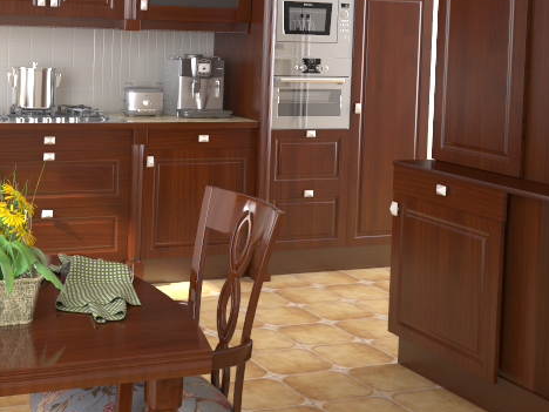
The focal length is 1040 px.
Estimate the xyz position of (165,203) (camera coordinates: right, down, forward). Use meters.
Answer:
(-0.54, -0.01, 5.16)

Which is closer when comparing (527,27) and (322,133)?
(527,27)

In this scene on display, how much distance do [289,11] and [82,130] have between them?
1.26 m

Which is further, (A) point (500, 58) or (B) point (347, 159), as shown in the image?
(B) point (347, 159)

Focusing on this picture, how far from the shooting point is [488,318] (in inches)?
144

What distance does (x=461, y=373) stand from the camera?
389cm

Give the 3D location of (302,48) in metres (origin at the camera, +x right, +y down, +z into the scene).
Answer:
(0.15, -0.82, 5.38)

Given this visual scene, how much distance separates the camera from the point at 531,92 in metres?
3.66

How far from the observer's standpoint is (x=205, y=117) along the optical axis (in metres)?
5.32

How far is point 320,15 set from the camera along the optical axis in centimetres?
540

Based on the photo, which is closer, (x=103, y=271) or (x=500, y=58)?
(x=103, y=271)

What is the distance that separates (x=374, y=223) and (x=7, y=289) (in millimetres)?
4123

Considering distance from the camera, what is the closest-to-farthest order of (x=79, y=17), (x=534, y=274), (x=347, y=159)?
(x=534, y=274), (x=79, y=17), (x=347, y=159)

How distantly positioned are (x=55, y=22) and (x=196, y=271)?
2.89 meters

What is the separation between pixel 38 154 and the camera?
4.80 meters

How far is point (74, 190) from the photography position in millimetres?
4924

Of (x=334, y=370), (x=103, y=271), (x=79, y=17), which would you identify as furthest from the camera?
(x=79, y=17)

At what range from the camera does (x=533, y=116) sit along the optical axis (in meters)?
3.67

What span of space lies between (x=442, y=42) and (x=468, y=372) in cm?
122

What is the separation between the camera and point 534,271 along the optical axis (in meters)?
3.54

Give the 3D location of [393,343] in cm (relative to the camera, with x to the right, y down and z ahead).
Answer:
(49, 56, 449)

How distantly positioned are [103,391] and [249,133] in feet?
11.0

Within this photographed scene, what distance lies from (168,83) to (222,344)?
3396mm
